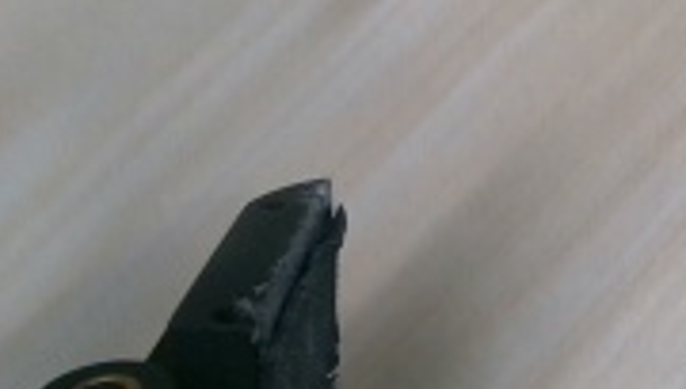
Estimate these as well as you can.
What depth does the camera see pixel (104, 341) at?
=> 140 mm.
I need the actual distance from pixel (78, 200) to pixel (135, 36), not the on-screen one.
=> 32 mm.
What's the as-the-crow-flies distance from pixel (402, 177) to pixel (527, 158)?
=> 25 mm.
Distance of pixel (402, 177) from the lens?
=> 152 mm.
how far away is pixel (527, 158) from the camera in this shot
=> 155 mm.
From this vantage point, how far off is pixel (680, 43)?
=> 165 mm.
